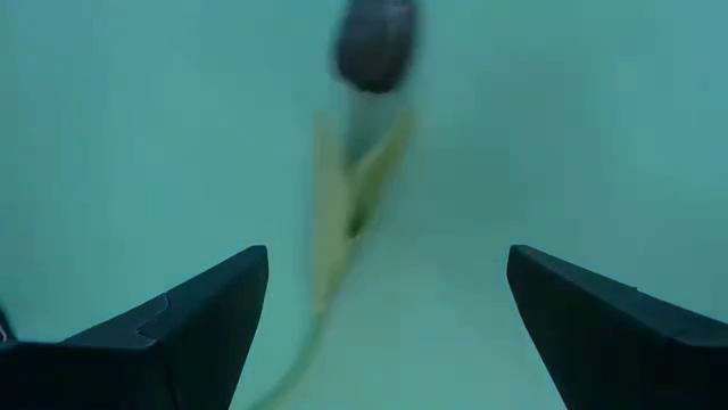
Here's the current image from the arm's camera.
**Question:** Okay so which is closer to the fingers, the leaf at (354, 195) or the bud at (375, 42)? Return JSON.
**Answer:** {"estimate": "leaf"}

